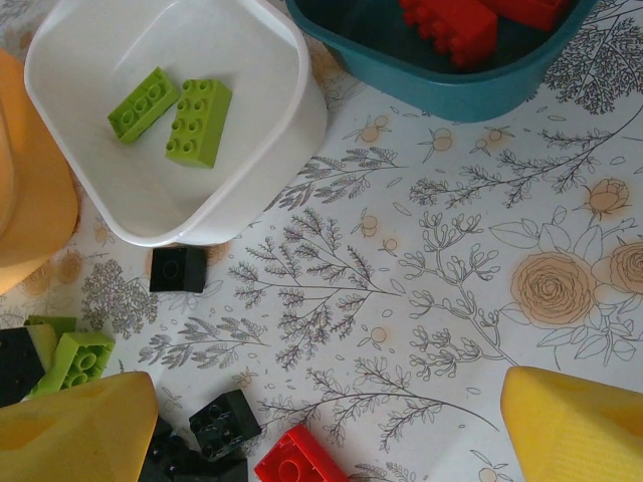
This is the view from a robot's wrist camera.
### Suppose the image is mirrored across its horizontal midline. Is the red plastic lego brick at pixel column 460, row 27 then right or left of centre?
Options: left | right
right

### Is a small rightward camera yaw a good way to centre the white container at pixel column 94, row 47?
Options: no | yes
no

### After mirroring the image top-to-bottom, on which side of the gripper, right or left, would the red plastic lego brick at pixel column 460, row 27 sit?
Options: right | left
right

